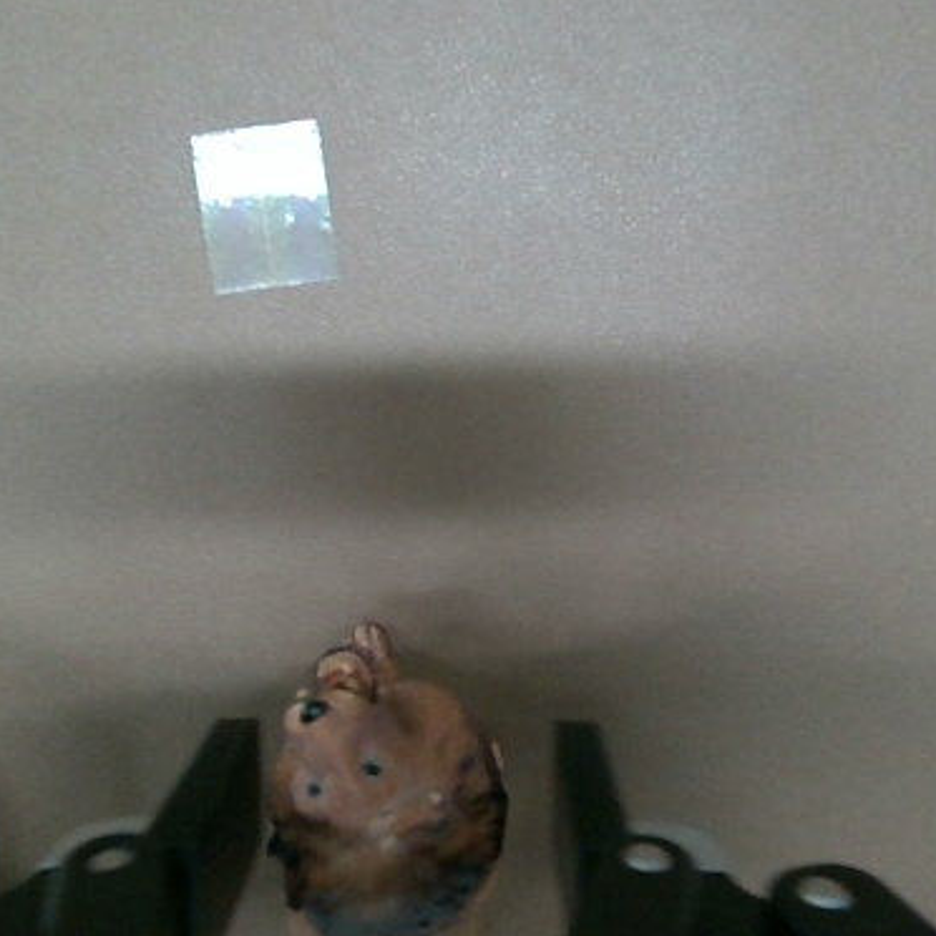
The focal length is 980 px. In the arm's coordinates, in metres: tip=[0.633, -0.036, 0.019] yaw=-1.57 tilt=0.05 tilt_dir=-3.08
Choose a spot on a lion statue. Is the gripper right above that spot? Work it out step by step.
Lion statue: at (381, 813)
Where the gripper would land: (404, 774)
Error right in the image ≈ -0.001 m
Error up in the image ≈ 0.016 m (as if seen from straight overhead; perspective puts the point's pixel below the landing spot)
Image right, in the arm's axes = (cos(yaw), sin(yaw)) = (cos(-1.57), sin(-1.57)) = (0.001, -1.000)
Image up, in the arm's axes = (-sin(yaw), cos(yaw)) = (1.000, 0.001)
Move = error right × image right + error up × image up = -0.001 × (0.001, -1.000) + 0.016 × (1.000, 0.001) = (0.016, 0.001) m
New position = tip + move = (0.633, -0.036) + (0.016, 0.001) = (0.649, -0.035) m
Length of the move = √(0.016² + 0.001²) = 0.016 m
Lined up (within 0.02 m)? 0.016 < 0.02, so yes
